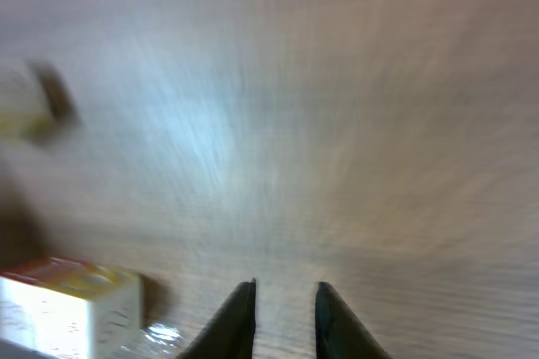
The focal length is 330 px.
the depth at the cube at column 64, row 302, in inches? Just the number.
5.1
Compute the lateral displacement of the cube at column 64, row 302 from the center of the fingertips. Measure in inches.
left by 3.5
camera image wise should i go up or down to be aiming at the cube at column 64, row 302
down
